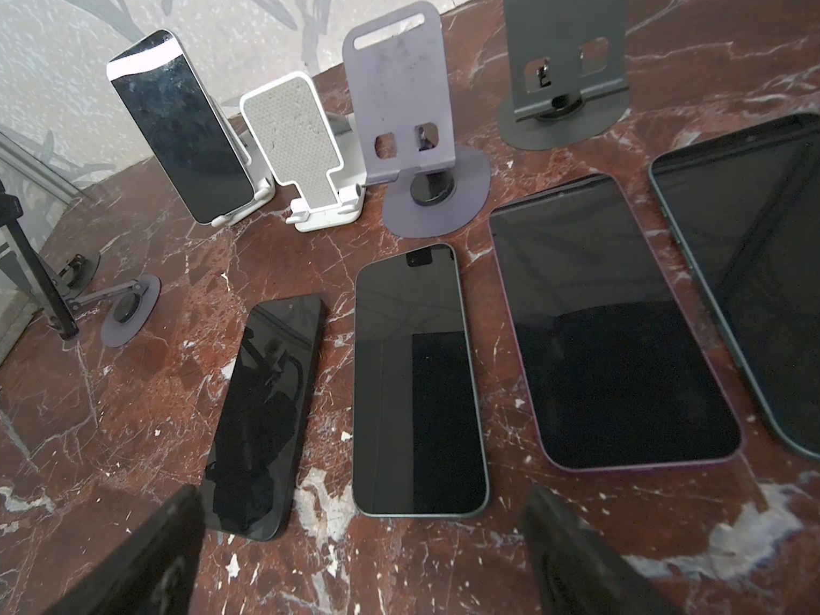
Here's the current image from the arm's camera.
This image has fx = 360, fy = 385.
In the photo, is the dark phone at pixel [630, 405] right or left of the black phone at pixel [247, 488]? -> right
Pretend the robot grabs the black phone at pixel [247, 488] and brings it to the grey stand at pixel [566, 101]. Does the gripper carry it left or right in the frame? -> right
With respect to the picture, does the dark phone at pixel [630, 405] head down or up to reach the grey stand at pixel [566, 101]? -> up
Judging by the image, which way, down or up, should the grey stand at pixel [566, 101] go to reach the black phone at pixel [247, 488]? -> down
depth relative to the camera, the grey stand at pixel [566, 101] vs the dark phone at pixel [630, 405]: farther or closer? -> farther
